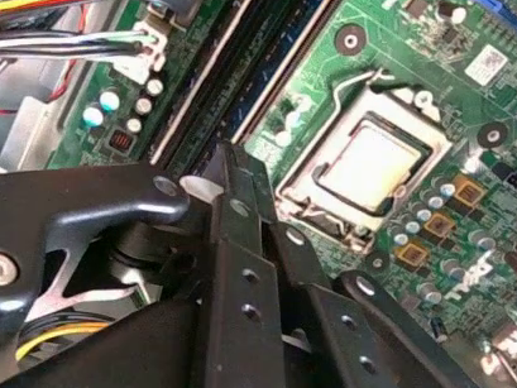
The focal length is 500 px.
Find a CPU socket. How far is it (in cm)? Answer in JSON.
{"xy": [372, 154], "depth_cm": 20.8}
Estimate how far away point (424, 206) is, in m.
0.221
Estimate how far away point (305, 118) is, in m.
0.207
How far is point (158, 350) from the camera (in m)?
0.078
